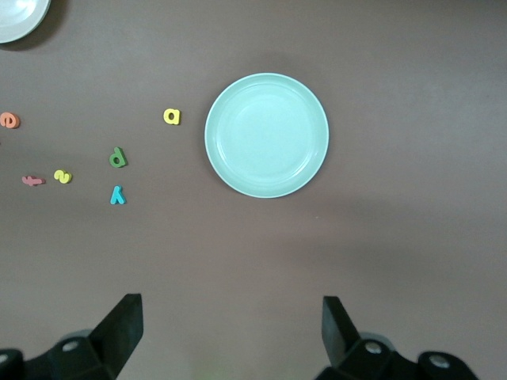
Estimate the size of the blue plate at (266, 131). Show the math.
Real span ≈ 19.9 cm
Edges: (266, 73), (266, 197)
Span in the image = 197 - 73 = 124 px
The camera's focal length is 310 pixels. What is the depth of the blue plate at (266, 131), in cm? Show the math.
Distance = focal length * real span / span in the image = 310 * 19.9 / 124 = 49.8 cm
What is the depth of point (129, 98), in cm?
50.3
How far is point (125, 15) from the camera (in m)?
0.474
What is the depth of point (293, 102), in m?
0.491
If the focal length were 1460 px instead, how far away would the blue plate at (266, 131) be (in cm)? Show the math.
Distance = focal length * real span / span in the image = 1460 * 19.9 / 124 = 234.3 cm
